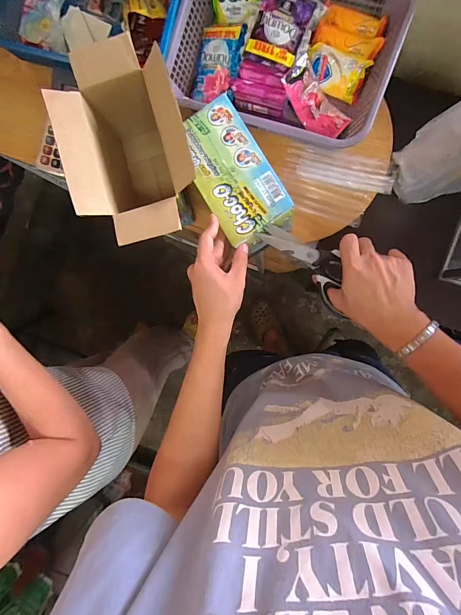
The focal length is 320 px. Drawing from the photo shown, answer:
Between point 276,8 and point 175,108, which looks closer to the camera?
point 175,108

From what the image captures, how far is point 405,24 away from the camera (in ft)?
1.544

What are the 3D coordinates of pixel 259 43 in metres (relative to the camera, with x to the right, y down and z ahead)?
(0.047, -0.431, 0.524)

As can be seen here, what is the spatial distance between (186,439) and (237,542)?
14.7 cm

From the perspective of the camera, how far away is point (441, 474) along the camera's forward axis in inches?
11.14

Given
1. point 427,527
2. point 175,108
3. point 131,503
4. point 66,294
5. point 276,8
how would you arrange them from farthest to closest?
point 66,294 > point 276,8 > point 175,108 > point 131,503 > point 427,527

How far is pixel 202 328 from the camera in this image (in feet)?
1.381

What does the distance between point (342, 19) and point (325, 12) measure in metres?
0.031

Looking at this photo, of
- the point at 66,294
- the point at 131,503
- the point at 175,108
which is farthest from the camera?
the point at 66,294

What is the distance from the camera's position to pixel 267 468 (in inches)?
13.08

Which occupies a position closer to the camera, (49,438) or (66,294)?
(49,438)

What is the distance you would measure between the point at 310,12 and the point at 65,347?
1.341 metres

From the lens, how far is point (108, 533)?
29.3 cm

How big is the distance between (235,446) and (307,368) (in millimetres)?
172

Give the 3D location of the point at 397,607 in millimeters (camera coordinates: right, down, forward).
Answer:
(94, 170, 182)

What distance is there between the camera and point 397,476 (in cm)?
29.0

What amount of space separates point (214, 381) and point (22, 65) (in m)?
0.764

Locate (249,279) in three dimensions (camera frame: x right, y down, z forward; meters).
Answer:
(0.081, -0.116, 1.341)

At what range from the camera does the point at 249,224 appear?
45.1 cm

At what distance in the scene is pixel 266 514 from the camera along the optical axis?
27.9cm

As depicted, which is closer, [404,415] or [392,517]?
[392,517]

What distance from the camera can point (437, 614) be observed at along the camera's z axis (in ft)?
0.569

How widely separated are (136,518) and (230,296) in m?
0.257
